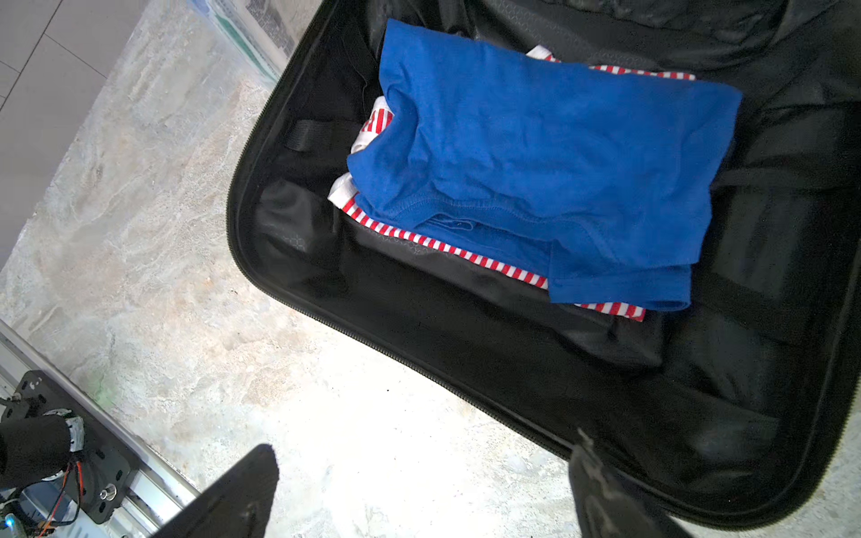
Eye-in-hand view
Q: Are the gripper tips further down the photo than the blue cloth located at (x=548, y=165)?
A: yes
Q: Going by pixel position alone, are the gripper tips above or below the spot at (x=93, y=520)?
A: above
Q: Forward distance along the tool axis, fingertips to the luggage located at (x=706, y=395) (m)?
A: approximately 0.083 metres
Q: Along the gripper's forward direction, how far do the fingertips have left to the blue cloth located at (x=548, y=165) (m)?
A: approximately 0.189 metres
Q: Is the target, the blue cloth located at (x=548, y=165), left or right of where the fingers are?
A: right
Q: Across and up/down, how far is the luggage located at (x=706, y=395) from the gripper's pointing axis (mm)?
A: right 193 millimetres, down 58 millimetres
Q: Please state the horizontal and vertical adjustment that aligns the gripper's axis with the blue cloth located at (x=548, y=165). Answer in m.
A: right 0.108 metres, up 0.063 metres
